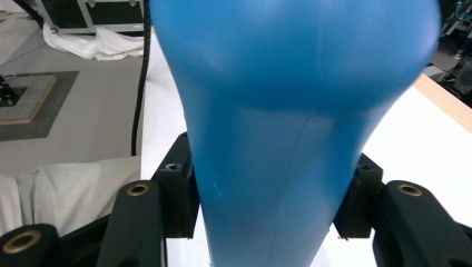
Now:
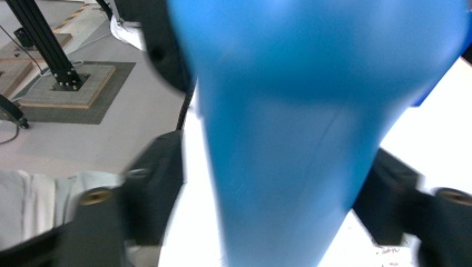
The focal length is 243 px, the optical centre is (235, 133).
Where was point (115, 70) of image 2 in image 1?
[56, 80]
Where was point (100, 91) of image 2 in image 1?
[42, 103]
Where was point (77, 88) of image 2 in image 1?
[13, 102]
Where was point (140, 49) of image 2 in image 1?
[83, 57]
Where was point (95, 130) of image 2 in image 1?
[42, 144]
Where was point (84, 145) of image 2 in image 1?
[31, 160]
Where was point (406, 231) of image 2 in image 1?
on the gripper
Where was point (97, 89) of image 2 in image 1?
[38, 101]
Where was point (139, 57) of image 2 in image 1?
[83, 65]
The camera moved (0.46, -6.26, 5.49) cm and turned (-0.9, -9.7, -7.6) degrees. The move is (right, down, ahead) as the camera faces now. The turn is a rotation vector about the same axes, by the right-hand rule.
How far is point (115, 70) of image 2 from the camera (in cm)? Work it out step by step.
Match in image 1: (56, 80)
Lens distortion: small
With the camera's turn undone = (56, 80) rotated by (0.9, 9.7, 7.6) degrees = (120, 63)
Disparity in y = 63 - 70 = -7 px, too small to triangulate
Estimated depth ~ 162.9 cm
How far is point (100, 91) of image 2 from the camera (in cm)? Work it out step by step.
Match in image 1: (42, 103)
Lens distortion: small
With the camera's turn undone = (42, 103) rotated by (0.9, 9.7, 7.6) degrees = (106, 82)
Disparity in y = 82 - 91 = -9 px, too small to triangulate
Estimated depth ~ 146.8 cm
